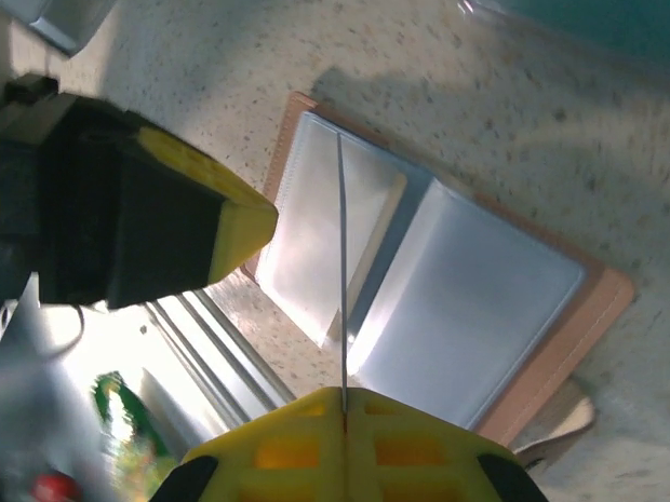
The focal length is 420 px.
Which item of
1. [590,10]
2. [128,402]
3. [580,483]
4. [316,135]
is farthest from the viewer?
[128,402]

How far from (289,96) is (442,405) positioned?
15.6 centimetres

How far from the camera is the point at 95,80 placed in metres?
0.331

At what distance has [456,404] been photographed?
0.533 ft

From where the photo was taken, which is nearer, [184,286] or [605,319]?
[605,319]

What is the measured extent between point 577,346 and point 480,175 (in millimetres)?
66

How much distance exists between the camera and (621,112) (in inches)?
4.88

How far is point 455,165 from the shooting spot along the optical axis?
15.9 centimetres

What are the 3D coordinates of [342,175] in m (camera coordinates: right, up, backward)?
(0.003, 0.032, -0.180)

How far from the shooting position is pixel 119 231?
137mm

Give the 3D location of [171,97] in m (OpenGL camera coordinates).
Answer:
(-0.104, 0.098, -0.270)

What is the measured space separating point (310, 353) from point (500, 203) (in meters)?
0.128

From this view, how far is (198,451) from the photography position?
0.065m

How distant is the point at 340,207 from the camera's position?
0.183 m

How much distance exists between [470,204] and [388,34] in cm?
7.8

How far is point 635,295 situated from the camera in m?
0.129

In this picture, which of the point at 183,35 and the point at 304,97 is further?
the point at 183,35

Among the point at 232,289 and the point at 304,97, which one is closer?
the point at 304,97

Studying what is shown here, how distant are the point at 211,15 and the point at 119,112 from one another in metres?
0.111

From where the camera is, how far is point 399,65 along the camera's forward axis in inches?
6.58

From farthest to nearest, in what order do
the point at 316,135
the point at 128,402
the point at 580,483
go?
the point at 128,402
the point at 316,135
the point at 580,483

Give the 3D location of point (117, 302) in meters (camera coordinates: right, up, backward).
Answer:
(-0.076, -0.018, -0.148)

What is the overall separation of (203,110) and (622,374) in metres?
0.241
